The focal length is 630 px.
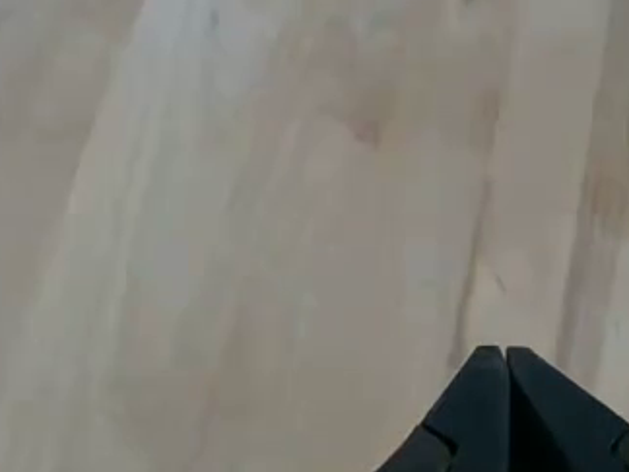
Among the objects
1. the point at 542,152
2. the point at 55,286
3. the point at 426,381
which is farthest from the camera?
the point at 542,152

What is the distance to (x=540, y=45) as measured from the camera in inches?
10.75

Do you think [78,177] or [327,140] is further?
[327,140]

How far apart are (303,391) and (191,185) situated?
0.262 feet

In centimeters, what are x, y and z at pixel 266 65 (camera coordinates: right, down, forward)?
(-1.6, -6.2, 24.0)

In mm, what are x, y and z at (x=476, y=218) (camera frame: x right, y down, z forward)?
(66, -7, 250)

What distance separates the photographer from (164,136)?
0.227m

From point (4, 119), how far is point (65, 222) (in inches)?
1.42

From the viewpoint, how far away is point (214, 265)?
22.3 cm

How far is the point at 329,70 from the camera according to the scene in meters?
0.246

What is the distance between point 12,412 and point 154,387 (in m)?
0.038

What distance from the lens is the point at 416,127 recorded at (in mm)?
250

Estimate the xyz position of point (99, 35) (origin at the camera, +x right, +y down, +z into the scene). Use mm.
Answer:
(-69, -66, 228)

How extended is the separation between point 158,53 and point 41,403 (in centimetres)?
11.9

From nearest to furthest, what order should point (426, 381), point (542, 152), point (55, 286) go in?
point (55, 286) < point (426, 381) < point (542, 152)

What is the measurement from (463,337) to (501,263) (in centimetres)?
3.5

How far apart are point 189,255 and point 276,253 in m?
0.029

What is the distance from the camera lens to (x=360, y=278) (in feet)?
0.766

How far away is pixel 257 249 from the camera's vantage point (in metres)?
0.227

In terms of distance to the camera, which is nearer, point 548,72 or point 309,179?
point 309,179

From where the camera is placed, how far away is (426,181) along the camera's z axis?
0.810 ft

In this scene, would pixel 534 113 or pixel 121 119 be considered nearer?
pixel 121 119

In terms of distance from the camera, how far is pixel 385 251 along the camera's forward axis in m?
0.238
